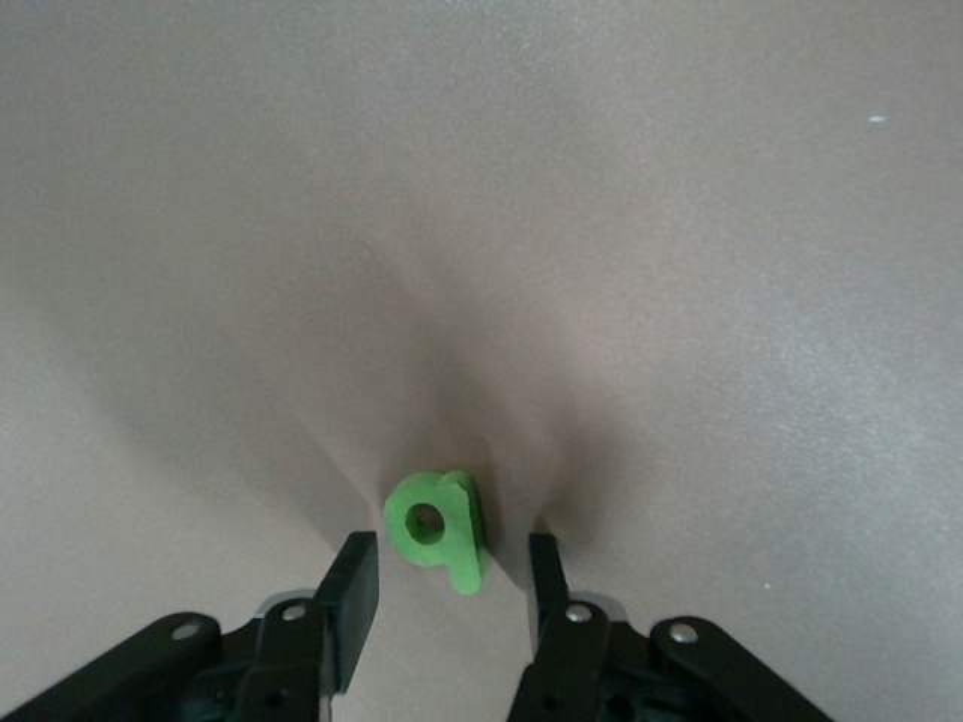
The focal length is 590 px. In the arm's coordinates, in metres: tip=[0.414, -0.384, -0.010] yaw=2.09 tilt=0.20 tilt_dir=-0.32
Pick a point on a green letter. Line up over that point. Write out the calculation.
Green letter: at (438, 527)
Going straight down, the gripper lands at: (449, 587)
Offset right in the image ≈ -0.001 m
Offset up in the image ≈ 0.022 m
Image right, in the arm's axes = (cos(yaw), sin(yaw)) = (cos(2.09), sin(2.09)) = (-0.496, 0.868)
Image up, in the arm's axes = (-sin(yaw), cos(yaw)) = (-0.868, -0.496)
Move = offset right × image right + offset up × image up = -0.001 × (-0.496, 0.868) + 0.022 × (-0.868, -0.496) = (-0.019, -0.012) m
Goal = tip + move = (0.414, -0.384) + (-0.019, -0.012) = (0.395, -0.396) m
Distance to move = √((-0.019)² + (-0.012)²) = 0.022 m
Lined up already (within 0.02 m)? 0.022 ≥ 0.02, so no
